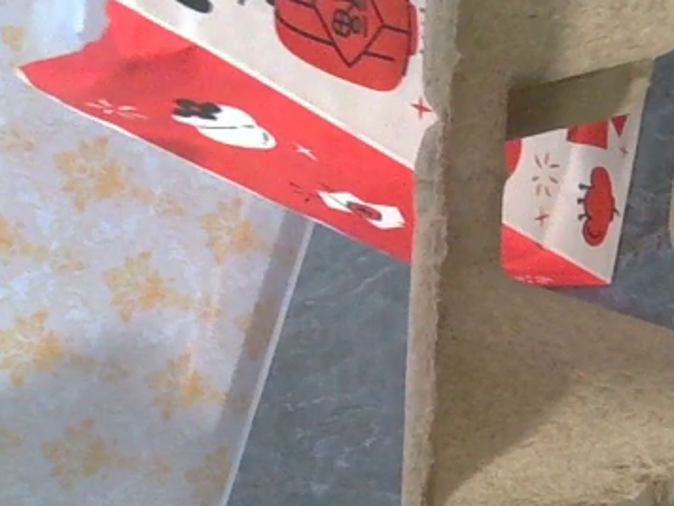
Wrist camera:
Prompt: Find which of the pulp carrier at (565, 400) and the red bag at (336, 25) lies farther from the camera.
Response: the red bag

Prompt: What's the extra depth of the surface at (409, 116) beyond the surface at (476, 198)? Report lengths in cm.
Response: 18.5 centimeters

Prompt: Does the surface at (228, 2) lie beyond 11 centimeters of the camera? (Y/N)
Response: Y

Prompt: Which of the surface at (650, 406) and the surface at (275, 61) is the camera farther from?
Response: the surface at (275, 61)

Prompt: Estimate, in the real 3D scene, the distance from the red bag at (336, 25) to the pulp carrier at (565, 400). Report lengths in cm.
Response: 19.9 centimeters

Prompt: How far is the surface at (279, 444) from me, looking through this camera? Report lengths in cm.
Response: 55.3 centimeters

